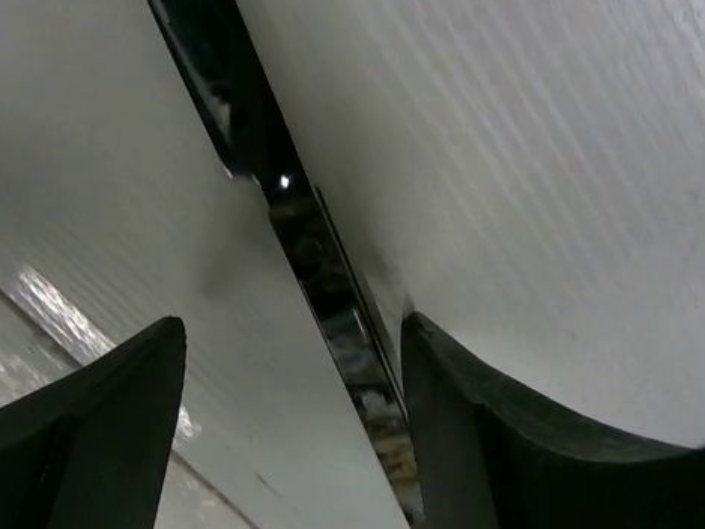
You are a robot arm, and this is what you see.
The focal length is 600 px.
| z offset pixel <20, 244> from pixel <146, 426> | 4.1 cm |
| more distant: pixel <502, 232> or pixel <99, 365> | Pixel <502, 232> |
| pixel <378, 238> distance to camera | 14.2 cm |
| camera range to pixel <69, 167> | 13.9 cm |
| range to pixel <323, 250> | 14.0 cm |
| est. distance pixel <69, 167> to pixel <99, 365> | 5.8 cm |
